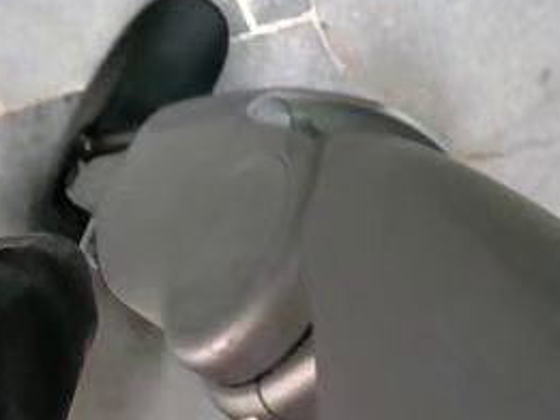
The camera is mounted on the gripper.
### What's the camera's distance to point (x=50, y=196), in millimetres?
About 580 millimetres.

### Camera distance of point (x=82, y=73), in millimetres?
About 562 millimetres.

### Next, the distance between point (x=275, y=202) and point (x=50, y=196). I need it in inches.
About 14.7 inches.

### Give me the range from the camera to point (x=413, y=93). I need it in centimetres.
About 59.4 centimetres.

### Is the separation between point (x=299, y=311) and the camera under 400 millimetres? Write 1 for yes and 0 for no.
1

